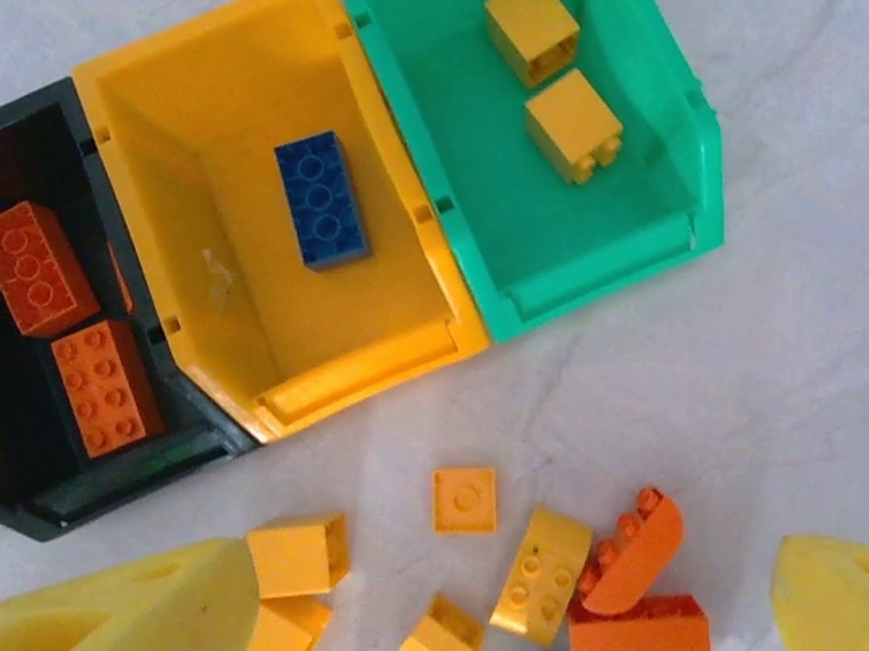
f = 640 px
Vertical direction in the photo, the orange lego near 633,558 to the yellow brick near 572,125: up.
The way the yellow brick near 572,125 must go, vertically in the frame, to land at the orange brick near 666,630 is down.
